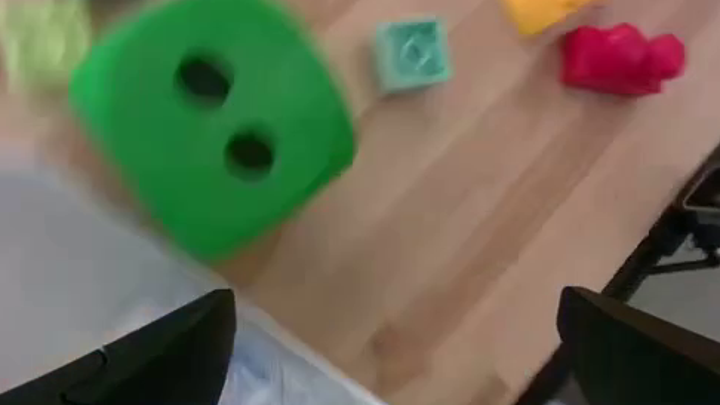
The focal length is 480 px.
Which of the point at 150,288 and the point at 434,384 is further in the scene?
the point at 434,384

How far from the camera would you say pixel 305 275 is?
24.5cm

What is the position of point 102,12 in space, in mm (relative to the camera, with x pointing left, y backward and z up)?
(114, -214, 84)

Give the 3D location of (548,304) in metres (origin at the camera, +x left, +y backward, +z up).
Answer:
(-0.117, -0.296, -0.064)

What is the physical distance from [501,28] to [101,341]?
0.268 meters

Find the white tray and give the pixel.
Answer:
(42,292)

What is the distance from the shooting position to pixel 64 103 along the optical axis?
209 mm

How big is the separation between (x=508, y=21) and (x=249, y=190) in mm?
204

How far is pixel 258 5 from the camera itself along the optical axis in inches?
6.41

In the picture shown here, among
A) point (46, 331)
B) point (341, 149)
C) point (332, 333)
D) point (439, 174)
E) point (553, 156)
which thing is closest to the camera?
point (341, 149)

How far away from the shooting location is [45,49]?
0.189 metres

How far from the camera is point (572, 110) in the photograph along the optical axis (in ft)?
0.992

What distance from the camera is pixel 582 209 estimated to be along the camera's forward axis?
30.4 cm

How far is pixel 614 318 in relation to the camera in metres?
0.087

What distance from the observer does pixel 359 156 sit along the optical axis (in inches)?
10.04

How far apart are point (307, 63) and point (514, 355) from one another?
21.6cm

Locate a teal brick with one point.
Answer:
[408,52]

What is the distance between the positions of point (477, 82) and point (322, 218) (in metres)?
0.121
